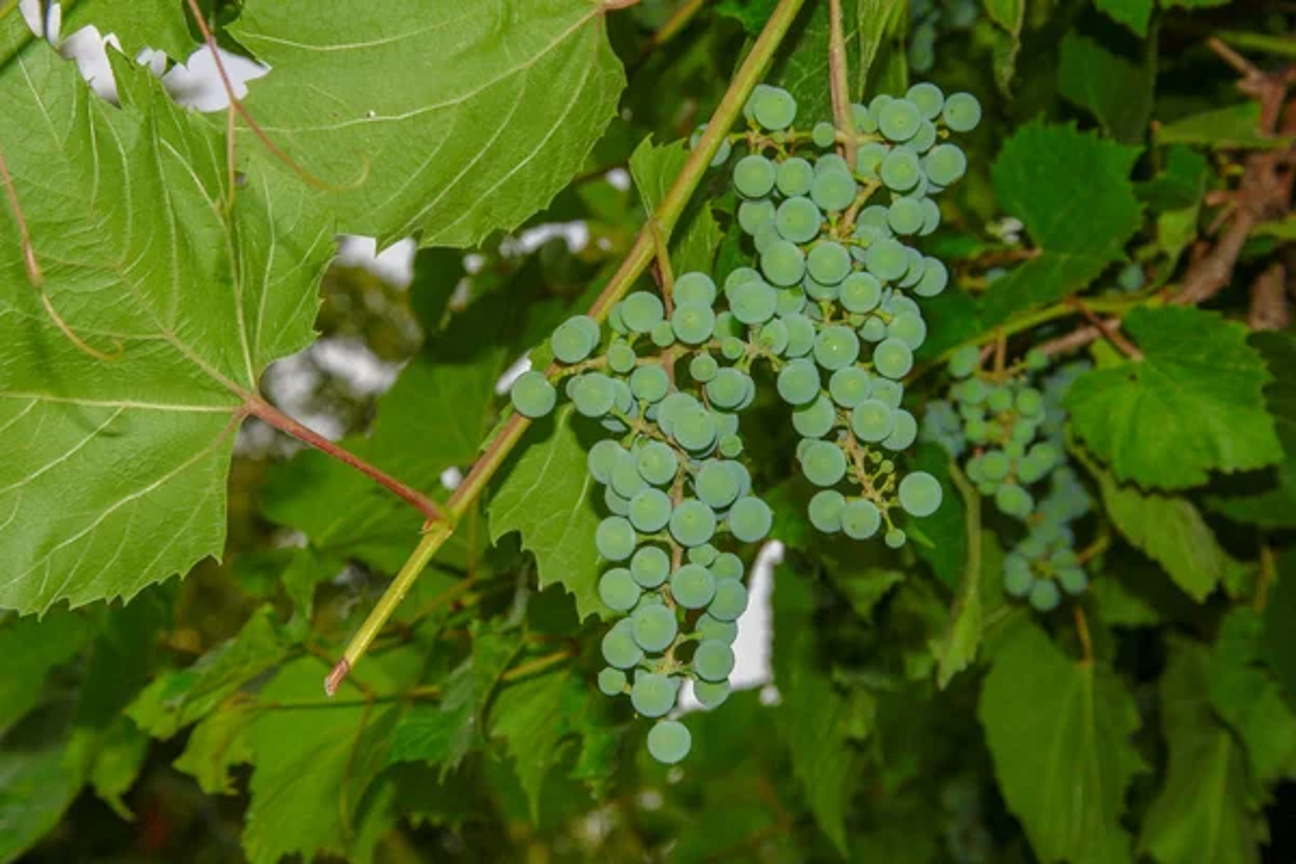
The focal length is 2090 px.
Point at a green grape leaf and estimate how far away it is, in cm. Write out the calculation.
Location: (1178, 402)
Edges: (1072, 417), (1262, 387)
Size in the image = sqrt((1262 - 1072)^2 + (417 - 387)^2) = 192 px
Actual size ≈ 6.5 cm
Distance from the camera = focal length * actual size / size in the image = 2090 * 6.5 / 192 = 70.8 cm
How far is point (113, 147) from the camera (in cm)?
52.8
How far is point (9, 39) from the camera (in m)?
0.507
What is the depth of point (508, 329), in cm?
77.7
